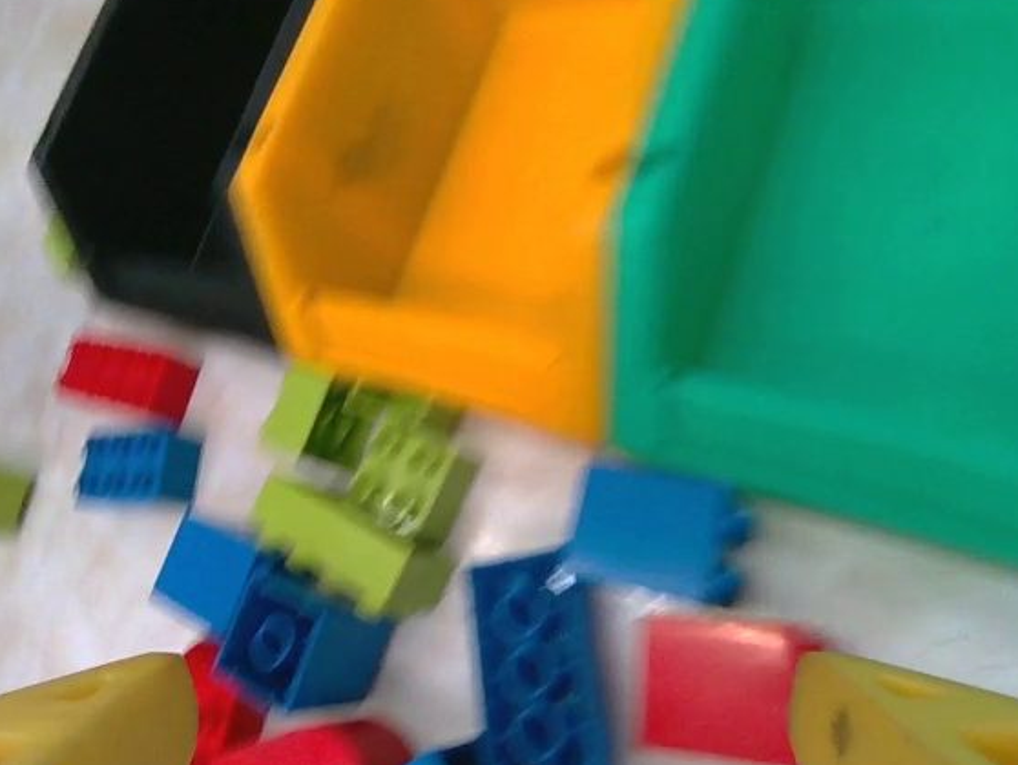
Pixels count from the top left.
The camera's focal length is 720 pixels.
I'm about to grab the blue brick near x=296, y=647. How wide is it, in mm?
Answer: 34 mm.
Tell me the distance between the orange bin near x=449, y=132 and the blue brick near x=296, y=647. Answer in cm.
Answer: 20.0 cm.
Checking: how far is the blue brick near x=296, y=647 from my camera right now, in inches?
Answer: 8.4 in.
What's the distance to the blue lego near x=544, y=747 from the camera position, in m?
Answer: 0.192 m.
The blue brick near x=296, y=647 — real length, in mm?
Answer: 50 mm.
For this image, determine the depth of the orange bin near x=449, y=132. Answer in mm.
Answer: 285 mm.
